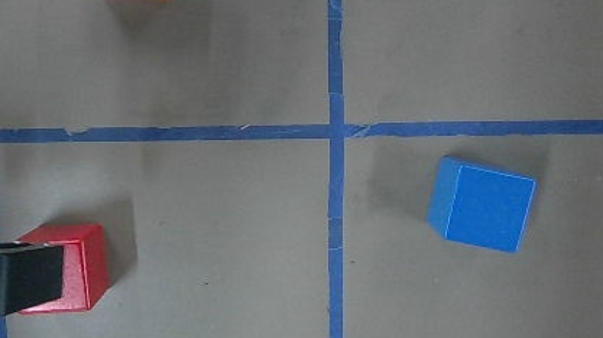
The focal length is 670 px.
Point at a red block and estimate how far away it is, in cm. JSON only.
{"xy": [86, 285], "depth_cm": 43.8}
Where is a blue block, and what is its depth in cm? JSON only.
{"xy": [480, 202], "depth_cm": 42.2}
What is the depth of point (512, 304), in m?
0.482
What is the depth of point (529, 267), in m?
0.478
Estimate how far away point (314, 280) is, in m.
0.484
